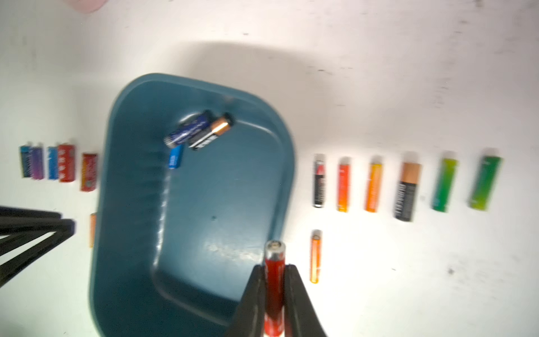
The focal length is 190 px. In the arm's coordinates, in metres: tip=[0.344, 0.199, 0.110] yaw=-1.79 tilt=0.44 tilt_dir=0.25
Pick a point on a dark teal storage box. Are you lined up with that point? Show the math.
Dark teal storage box: pixel (233, 190)
Spot straight below the gripper: (270, 276)
Gap right in the image ≈ -0.062 m
Gap up in the image ≈ 0.020 m
Image right, in the arm's axes = (cos(yaw), sin(yaw)) = (cos(-1.79), sin(-1.79)) = (-0.217, -0.976)
Image up, in the arm's axes = (-sin(yaw), cos(yaw)) = (0.976, -0.217)
Move = gap right × image right + gap up × image up = -0.062 × (-0.217, -0.976) + 0.020 × (0.976, -0.217) = (0.033, 0.056) m
Target = tip + move = (0.344, 0.199) + (0.033, 0.056) = (0.377, 0.255) m
Length of the move = √(0.033² + 0.056²) = 0.065 m
Lined up (within 0.02 m)? 0.065 ≥ 0.02, so no
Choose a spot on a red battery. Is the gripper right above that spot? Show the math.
Red battery: pixel (274, 256)
Spot straight below the gripper: (270, 276)
Gap right in the image ≈ 0.005 m
Gap up in the image ≈ 0.015 m
Image right, in the arm's axes = (cos(yaw), sin(yaw)) = (cos(-1.79), sin(-1.79)) = (-0.217, -0.976)
Image up, in the arm's axes = (-sin(yaw), cos(yaw)) = (0.976, -0.217)
Move = gap right × image right + gap up × image up = 0.005 × (-0.217, -0.976) + 0.015 × (0.976, -0.217) = (0.014, -0.008) m
Target = tip + move = (0.344, 0.199) + (0.014, -0.008) = (0.358, 0.191) m
Length of the move = √(0.014² + (-0.008)²) = 0.016 m
Lined up (within 0.02 m)? 0.016 < 0.02, so yes
